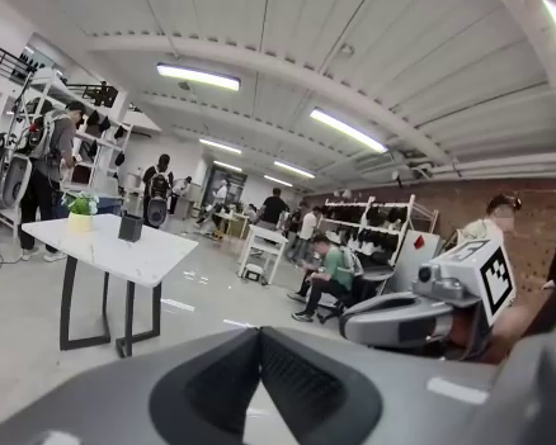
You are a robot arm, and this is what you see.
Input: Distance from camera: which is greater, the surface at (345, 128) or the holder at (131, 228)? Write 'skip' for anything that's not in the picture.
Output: surface at (345, 128)
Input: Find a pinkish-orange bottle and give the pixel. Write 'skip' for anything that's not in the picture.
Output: skip
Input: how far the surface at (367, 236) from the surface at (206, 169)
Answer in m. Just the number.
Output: 4.13
